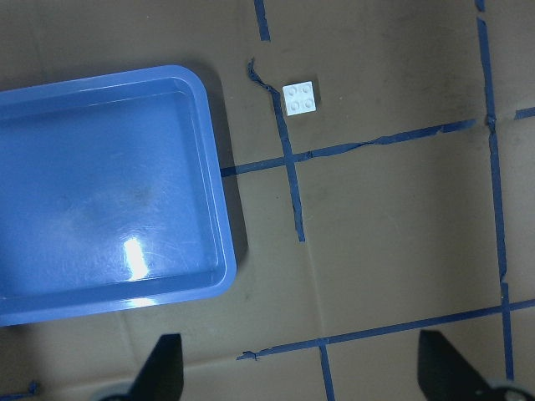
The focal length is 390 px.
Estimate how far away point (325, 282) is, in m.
0.487
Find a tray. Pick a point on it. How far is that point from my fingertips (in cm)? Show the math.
Where the fingertips would meet: at (298, 343), depth ≈ 16.0 cm
Tray: at (114, 220), depth ≈ 47.1 cm
Forward = object depth − fingertip depth = 47.1 − 16.0 = 31.1 cm
Right of the fingertips ≈ -20.4 cm
Down from the fingertips ≈ -3.2 cm
Distance = √(forward² + right² + down²) = √(31.1² + (-20.4)² + (-3.2)²) = 37.3 cm
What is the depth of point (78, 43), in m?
0.433
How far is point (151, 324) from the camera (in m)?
0.499
